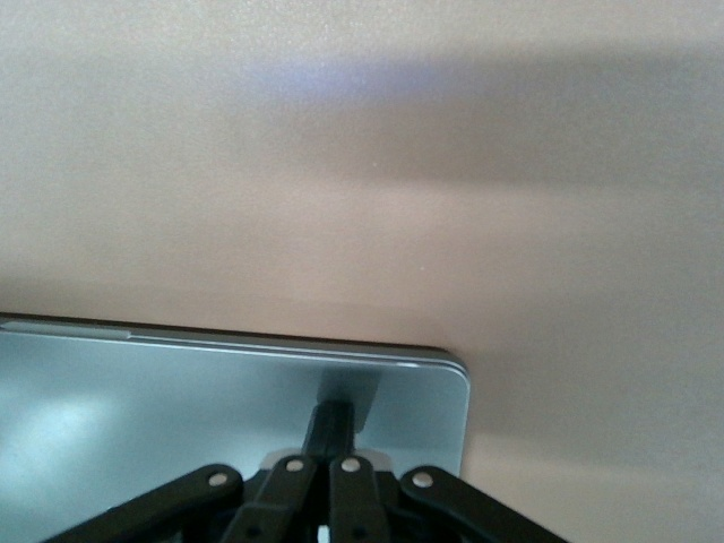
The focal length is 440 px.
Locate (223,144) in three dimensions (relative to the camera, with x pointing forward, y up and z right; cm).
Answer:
(13.3, 3.9, -4.3)

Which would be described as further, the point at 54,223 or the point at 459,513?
the point at 54,223

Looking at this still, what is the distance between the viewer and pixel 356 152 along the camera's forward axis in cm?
12.9

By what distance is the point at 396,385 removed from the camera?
15.5 centimetres

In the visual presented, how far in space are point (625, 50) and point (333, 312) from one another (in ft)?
0.371

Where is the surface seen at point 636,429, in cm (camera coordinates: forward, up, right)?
(15.9, -5.7, 10.0)

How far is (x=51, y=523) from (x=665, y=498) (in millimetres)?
286

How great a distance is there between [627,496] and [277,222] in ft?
0.571

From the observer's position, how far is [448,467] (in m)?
0.169

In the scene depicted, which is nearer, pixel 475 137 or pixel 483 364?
pixel 475 137

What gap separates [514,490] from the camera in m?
0.181

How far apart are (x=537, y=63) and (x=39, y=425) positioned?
238 mm

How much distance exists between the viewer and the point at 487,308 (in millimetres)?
145

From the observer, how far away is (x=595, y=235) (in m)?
0.130

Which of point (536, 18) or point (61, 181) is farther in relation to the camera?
point (61, 181)

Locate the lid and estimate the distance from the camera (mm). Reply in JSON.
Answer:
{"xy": [136, 396], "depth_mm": 177}

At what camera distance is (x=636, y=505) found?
17.6cm

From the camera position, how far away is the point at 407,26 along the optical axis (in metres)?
0.113
